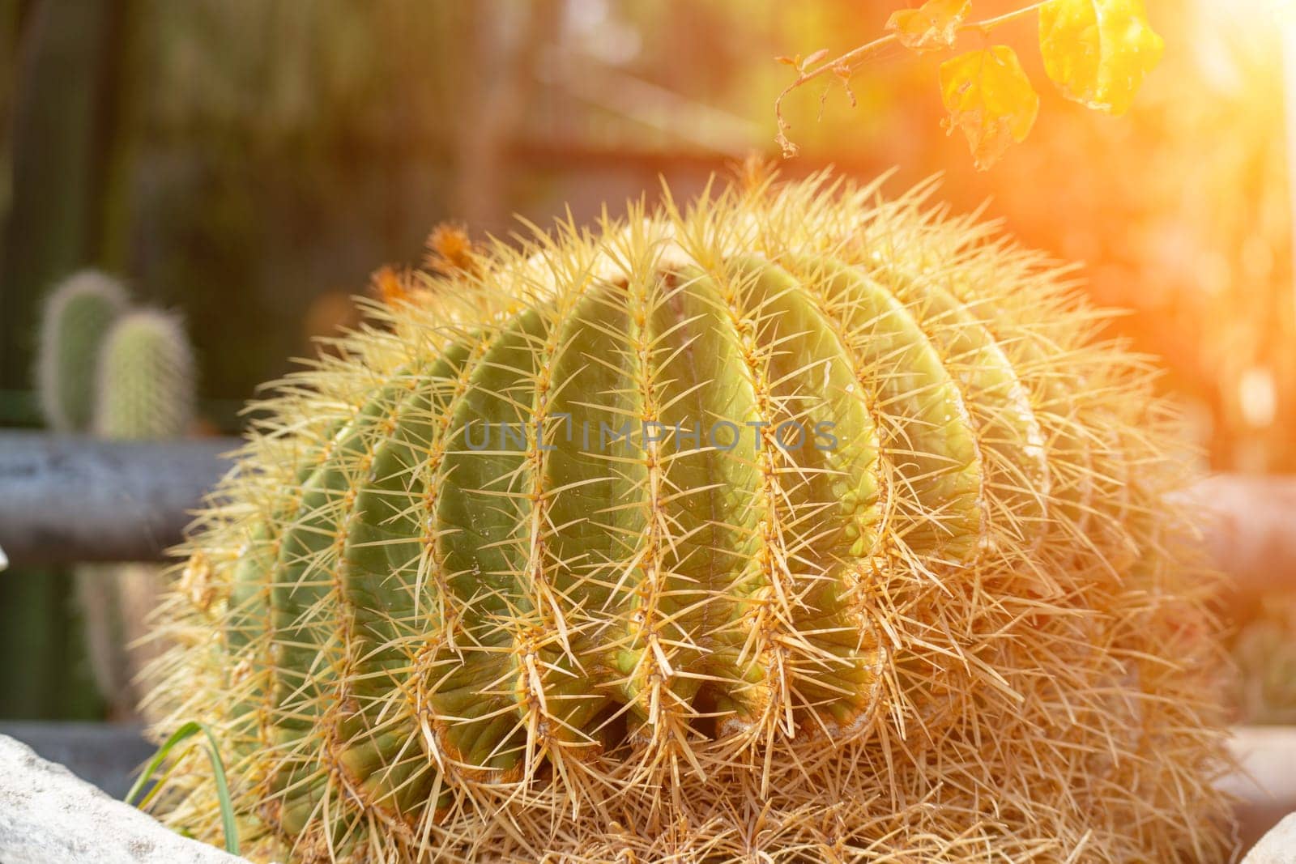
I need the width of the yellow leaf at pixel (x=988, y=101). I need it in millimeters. Around 50 mm.
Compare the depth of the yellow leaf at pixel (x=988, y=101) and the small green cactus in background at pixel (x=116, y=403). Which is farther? The small green cactus in background.
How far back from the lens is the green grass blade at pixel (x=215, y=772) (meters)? Around 0.946 m.
